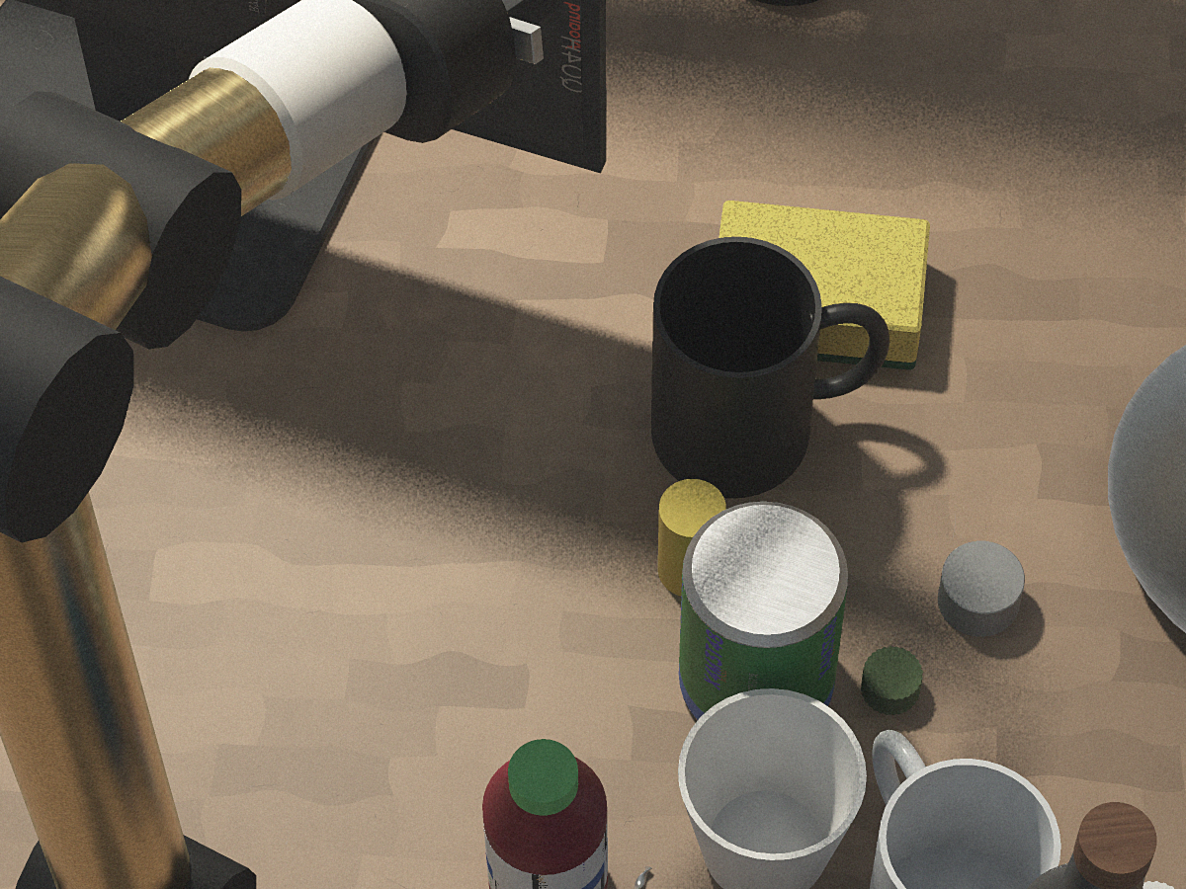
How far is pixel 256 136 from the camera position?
1.157 metres

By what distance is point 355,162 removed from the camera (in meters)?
1.689

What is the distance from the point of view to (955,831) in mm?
1483

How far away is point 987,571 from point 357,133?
18.88 inches

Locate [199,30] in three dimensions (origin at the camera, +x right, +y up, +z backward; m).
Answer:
(-0.191, 0.201, -1.578)

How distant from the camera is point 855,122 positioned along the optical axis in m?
1.712

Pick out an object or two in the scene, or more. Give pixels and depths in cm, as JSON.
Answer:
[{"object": "cup", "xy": [770, 787], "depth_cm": 150.9}, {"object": "cylinder", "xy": [980, 588], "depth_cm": 154.2}]

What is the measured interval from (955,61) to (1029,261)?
0.132 m

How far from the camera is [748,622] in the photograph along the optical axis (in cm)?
143.7

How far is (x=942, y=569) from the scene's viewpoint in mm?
1548

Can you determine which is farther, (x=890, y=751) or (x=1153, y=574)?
(x=1153, y=574)

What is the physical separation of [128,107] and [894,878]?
589mm

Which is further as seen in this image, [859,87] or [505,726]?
[859,87]

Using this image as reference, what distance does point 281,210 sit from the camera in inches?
65.88

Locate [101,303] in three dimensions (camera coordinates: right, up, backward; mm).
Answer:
(-155, 44, -1028)

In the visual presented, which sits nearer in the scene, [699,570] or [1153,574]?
[699,570]

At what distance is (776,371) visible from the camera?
150.3cm

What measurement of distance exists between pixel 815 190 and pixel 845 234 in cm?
6.7
